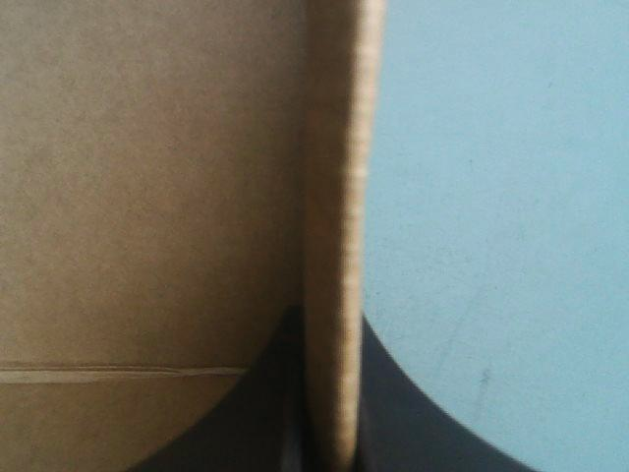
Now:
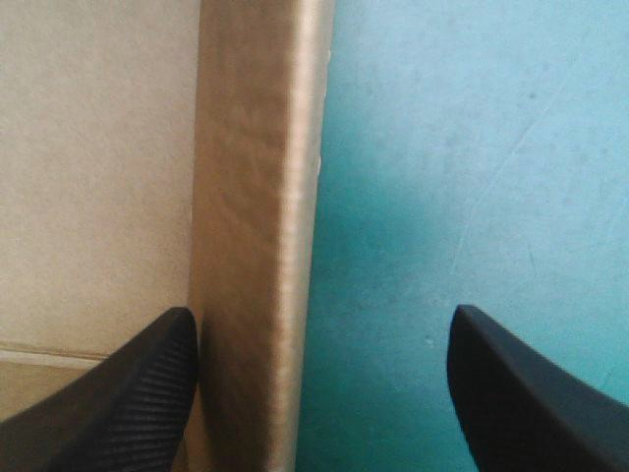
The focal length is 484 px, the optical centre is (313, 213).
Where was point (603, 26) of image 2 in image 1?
[385, 229]
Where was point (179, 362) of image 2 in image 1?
on the gripper
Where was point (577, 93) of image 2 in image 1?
[375, 259]
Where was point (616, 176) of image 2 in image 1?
[395, 303]
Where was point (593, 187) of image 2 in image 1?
[384, 307]
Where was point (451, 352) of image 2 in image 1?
on the gripper
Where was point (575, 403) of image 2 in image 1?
on the gripper
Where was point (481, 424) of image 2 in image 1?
on the gripper
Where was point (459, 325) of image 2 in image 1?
on the gripper
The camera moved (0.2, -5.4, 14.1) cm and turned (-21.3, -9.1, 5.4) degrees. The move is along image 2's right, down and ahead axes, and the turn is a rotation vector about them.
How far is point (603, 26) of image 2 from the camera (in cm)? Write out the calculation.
In image 1: (385, 229)
Lens distortion: small
Corrected for the turn = (385, 229) rotated by (21.3, 9.1, -5.4) degrees = (467, 27)
Shift in x = 467 - 603 = -136 px
Pixels from centre = 467 - 313 = 154 px
Depth = (focal length × move right - pixels from centre × move ahead) / shift = (484 × 0.2 - 154 × 14.1) / (-136) = (96.8 - 2171.4) / (-136) = -2074.6 / (-136) = 15.3 cm
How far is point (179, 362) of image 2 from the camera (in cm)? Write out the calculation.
In image 1: it moves with the camera, so can't triangulate
Depth ≈ 10.7 cm
